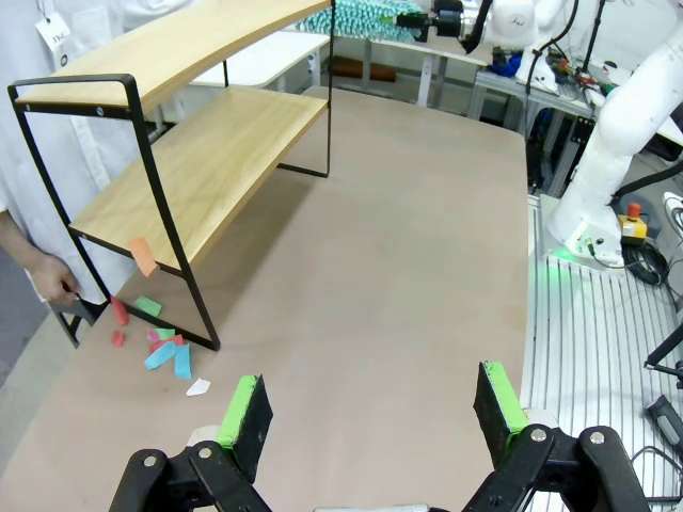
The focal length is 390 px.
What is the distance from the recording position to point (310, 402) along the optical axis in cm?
44.3

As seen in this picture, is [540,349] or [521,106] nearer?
[540,349]

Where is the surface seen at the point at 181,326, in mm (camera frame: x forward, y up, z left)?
(501, -89, 228)

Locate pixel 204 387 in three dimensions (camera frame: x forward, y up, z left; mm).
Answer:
(445, -155, 177)

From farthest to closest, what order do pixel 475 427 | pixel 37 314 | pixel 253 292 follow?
pixel 37 314
pixel 253 292
pixel 475 427

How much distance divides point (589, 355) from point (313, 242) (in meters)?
0.58

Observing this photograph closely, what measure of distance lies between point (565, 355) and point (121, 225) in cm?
76.1

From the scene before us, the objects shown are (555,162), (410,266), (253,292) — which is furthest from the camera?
(555,162)

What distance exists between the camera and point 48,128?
0.47m

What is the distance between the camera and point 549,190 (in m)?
2.01

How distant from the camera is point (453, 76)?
10.535ft

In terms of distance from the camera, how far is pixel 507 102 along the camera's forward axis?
2341mm

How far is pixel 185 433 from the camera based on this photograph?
1.317 ft

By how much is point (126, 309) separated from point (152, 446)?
214mm

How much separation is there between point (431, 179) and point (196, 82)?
2.689 feet

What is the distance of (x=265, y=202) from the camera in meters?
0.68

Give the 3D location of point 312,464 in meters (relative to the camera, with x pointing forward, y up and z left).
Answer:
(0.393, -0.225, 0.039)

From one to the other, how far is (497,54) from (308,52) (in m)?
1.10

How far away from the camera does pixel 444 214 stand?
67.6 centimetres

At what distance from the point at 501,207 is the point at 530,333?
25.1cm

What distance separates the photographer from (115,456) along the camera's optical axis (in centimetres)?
37.0

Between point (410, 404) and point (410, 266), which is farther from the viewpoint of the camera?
point (410, 266)

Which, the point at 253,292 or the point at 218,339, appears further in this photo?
the point at 253,292
